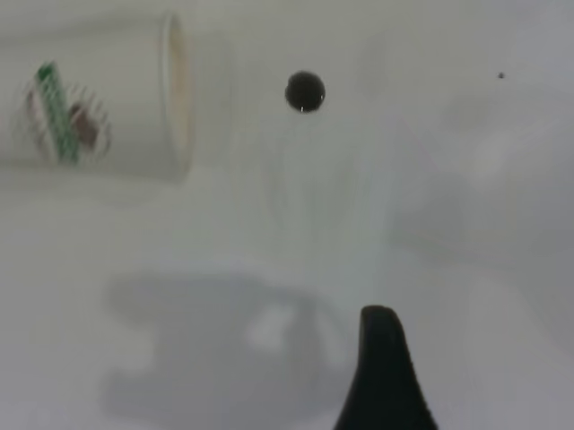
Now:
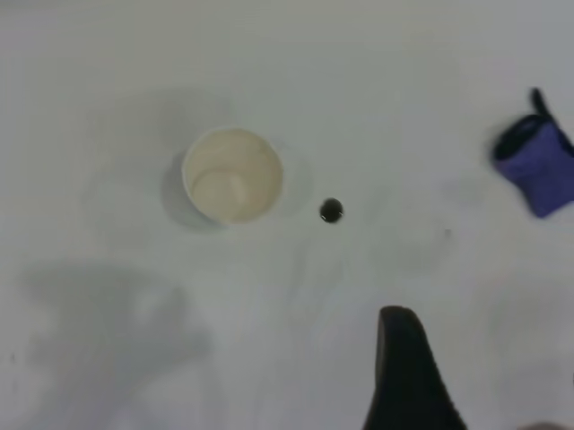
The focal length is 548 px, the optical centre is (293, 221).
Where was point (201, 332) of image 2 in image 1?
[153, 338]
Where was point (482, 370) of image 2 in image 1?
out of view
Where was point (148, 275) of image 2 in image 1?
[39, 271]
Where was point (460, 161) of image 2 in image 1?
out of view
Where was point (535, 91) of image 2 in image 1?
out of view
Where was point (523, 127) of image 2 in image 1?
out of view
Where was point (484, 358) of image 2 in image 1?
out of view
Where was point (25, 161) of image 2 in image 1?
out of view
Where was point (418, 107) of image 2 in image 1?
out of view
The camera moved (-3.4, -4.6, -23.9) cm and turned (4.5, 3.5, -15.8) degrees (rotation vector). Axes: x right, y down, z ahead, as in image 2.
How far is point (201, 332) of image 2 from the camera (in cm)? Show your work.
In image 1: (153, 338)
Lens distortion: small
With the camera's turn undone = (153, 338) rotated by (-4.5, -3.5, 15.8) degrees = (81, 337)
Disparity in x = 81 − 201 = -120 px
Pixels from centre = 81 − 293 = -212 px
Depth = (focal length × move right − pixels from centre × move ahead) / disparity = (548 × (-3.4) − (-212) × (-23.9)) / (-120) = (-1863.2 − 5066.8) / (-120) = -6930 / (-120) = 57.8 cm
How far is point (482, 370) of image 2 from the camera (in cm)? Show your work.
In image 1: out of view, so can't triangulate
Estimated depth ≈ 65.0 cm
